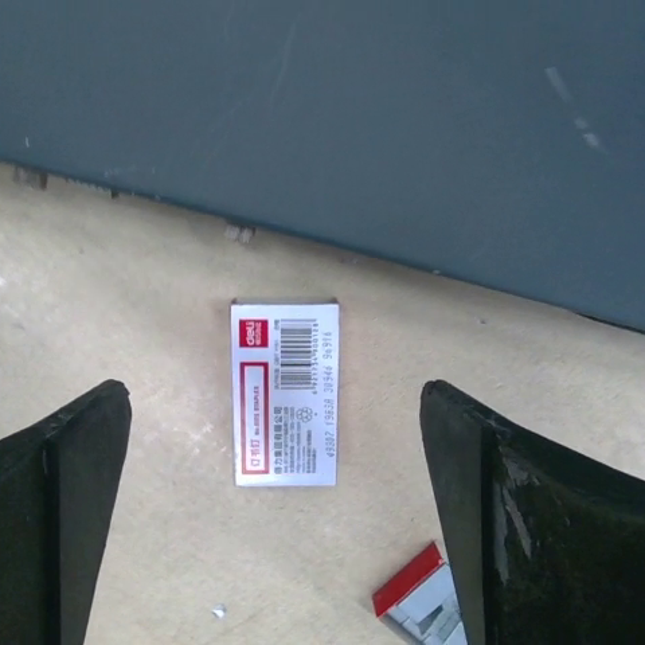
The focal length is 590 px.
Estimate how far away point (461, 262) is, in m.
0.17
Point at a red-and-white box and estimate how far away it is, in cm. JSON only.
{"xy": [284, 332], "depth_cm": 20.3}
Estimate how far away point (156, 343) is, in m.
0.22
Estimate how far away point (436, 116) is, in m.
0.16
